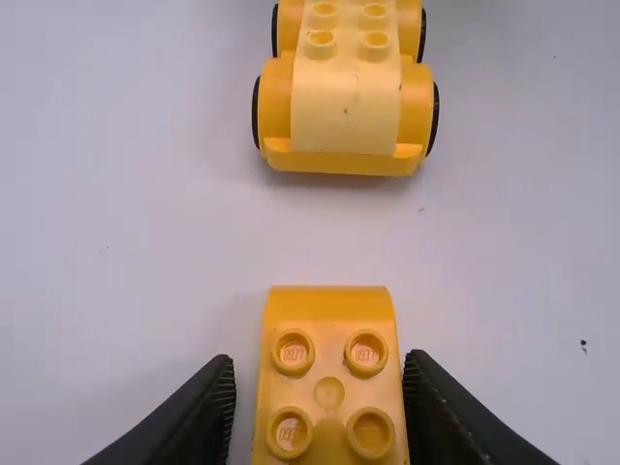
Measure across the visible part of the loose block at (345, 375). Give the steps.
Physical size ≈ 3.1 cm
Edge pixels: (260, 375), (401, 375)
Size in the image = 401 - 260 = 141 px
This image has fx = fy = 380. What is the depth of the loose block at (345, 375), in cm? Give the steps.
Depth = focal length * physical size / size in the image = 380 * 3.1 / 141 = 8.4 cm
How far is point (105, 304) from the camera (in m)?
0.114
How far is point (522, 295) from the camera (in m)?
0.114
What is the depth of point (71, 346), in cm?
10.7
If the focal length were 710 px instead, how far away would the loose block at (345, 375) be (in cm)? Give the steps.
Depth = focal length * physical size / size in the image = 710 * 3.1 / 141 = 15.6 cm
